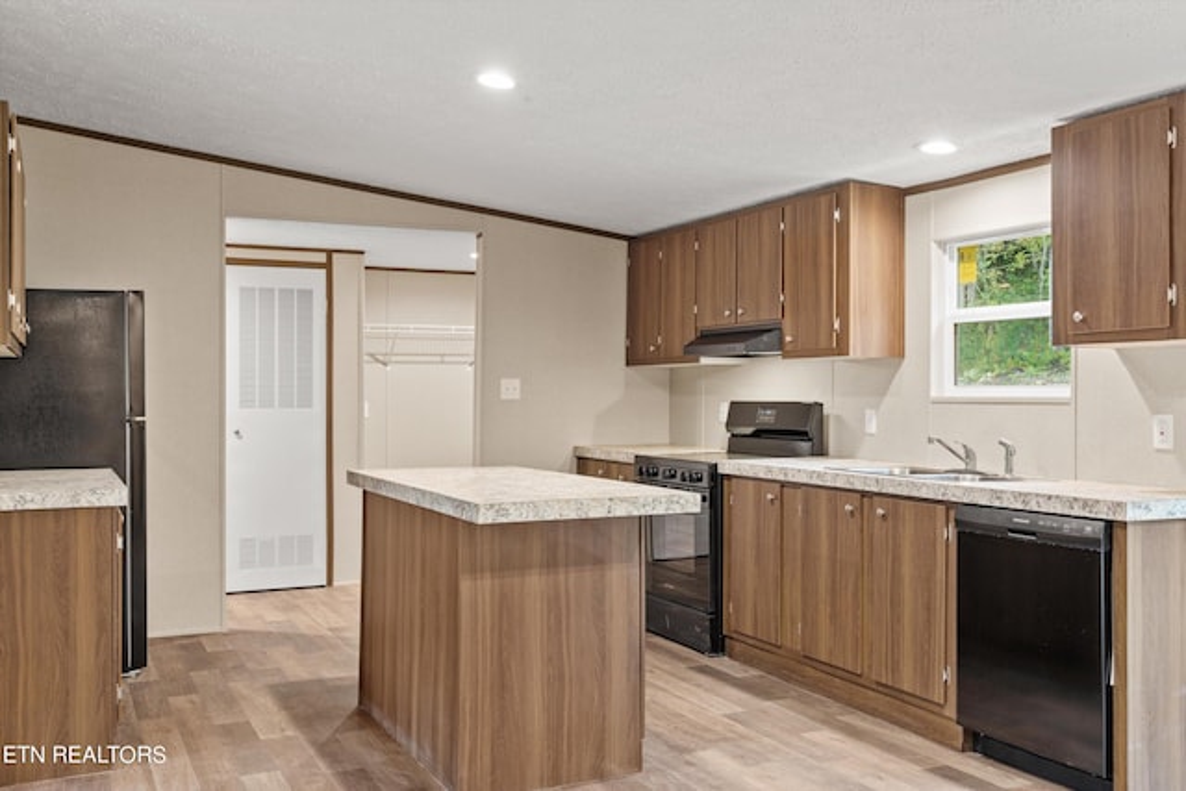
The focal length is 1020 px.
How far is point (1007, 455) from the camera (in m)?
3.889
